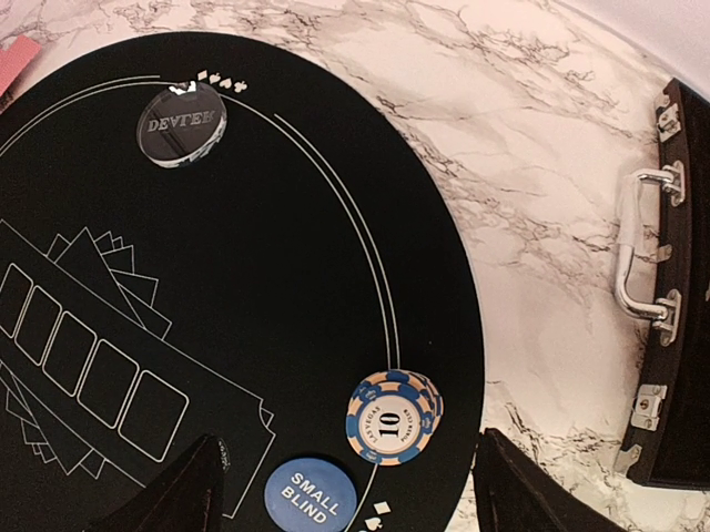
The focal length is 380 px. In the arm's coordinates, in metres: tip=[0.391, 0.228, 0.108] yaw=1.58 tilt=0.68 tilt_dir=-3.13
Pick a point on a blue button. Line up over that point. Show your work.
Blue button: pixel (308, 493)
Where the gripper would land: (348, 414)
Error right in the picture ≈ -0.020 m
Error up in the picture ≈ -0.048 m
Picture right, in the arm's axes = (cos(yaw), sin(yaw)) = (cos(1.58), sin(1.58)) = (-0.009, 1.000)
Picture up, in the arm's axes = (-sin(yaw), cos(yaw)) = (-1.000, -0.009)
Move = error right * picture right + error up * picture up = -0.020 * (-0.009, 1.000) + (-0.048) * (-1.000, -0.009) = (0.048, -0.020) m
New position = tip + move = (0.391, 0.228) + (0.048, -0.020) = (0.439, 0.208) m
Length of the move = sqrt(0.048^2 + (-0.020)^2) = 0.052 m
Already lined up (within 0.02 m)? 0.052 >= 0.02, so no
